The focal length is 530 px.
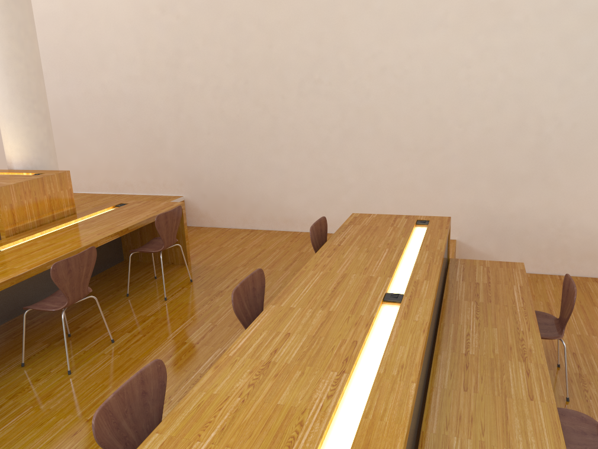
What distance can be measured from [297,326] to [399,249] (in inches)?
47.1

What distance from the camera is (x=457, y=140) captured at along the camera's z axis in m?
5.15

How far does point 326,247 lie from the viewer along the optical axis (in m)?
3.36

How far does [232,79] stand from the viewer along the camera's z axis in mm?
5725

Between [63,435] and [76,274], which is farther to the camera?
[76,274]

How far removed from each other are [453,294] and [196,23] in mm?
4090

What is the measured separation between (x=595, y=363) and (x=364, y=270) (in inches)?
75.8

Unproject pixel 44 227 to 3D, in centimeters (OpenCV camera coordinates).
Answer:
(-202, 3, 418)

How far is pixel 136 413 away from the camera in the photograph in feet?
5.85

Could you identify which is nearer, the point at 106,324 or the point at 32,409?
the point at 32,409

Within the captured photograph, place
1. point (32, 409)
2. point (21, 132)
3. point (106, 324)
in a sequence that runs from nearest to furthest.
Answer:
point (32, 409), point (106, 324), point (21, 132)

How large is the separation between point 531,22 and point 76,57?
500 cm

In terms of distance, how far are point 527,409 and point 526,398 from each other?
0.26 feet

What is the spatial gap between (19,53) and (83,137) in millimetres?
2064

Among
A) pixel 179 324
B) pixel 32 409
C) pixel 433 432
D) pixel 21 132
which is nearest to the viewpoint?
pixel 433 432

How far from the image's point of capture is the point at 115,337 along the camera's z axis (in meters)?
3.59

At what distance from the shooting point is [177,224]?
4343 millimetres

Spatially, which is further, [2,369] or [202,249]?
[202,249]

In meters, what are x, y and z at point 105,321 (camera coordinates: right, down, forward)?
(-1.28, 0.64, 3.46)

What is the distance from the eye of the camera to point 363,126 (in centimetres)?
541

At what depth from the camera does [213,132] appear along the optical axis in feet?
19.6

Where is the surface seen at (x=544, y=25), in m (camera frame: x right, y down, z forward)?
(2.18, -1.77, 4.67)

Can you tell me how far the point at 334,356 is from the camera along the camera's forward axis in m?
2.04
